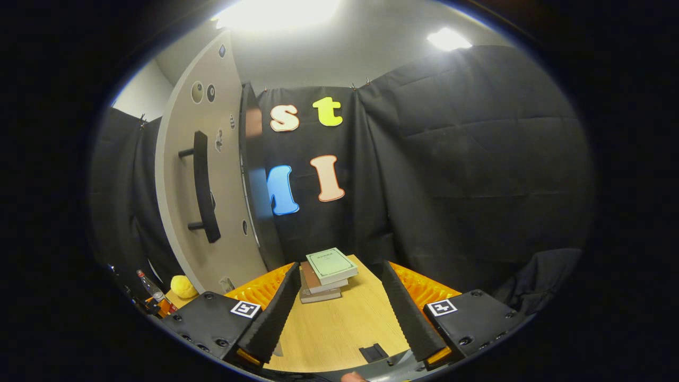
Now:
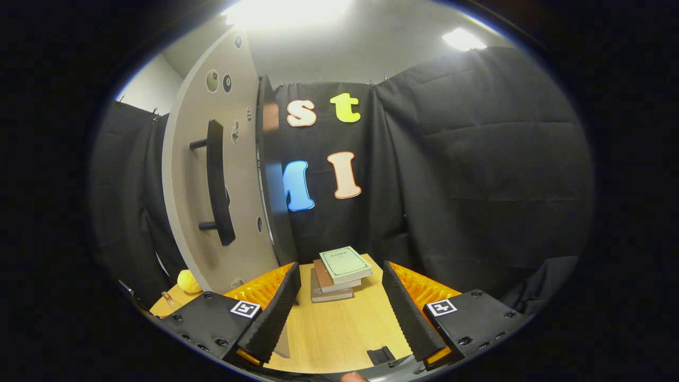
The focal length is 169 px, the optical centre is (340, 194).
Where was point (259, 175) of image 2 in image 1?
[243, 181]
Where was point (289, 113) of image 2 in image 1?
[273, 118]
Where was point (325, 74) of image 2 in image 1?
[309, 78]
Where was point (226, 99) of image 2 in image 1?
[210, 109]
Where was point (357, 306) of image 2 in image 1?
[346, 305]
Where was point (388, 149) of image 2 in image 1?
[370, 152]
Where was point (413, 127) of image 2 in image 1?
[394, 129]
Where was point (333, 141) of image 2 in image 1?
[316, 145]
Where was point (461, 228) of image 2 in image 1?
[445, 226]
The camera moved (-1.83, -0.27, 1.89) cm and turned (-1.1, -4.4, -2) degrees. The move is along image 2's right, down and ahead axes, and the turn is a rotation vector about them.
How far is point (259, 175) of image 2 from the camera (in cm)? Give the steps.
In image 1: (243, 181)
Lens distortion: too large to triangulate
Depth ≈ 41.5 cm
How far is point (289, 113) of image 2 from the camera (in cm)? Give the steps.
In image 1: (273, 118)
Lens distortion: too large to triangulate
Depth ≈ 90.5 cm
